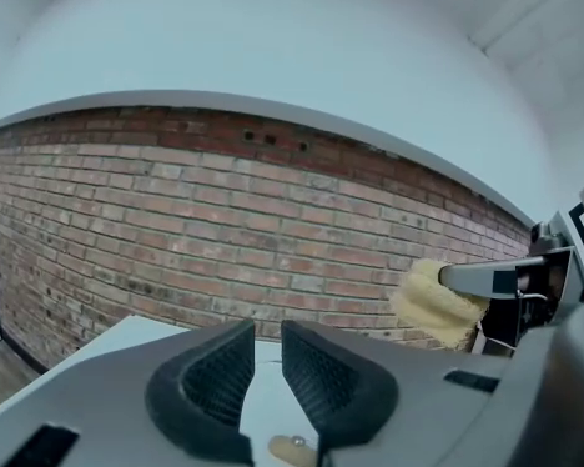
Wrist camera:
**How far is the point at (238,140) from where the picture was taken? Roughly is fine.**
It's about 0.58 m away.

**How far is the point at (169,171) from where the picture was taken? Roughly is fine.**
It's about 0.53 m away.

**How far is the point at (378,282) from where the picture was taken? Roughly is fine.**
It's about 0.68 m away.

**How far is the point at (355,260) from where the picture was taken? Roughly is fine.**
It's about 0.66 m away.

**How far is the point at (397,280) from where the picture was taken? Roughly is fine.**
It's about 0.70 m away.

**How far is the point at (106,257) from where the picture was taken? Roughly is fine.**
It's about 0.48 m away.

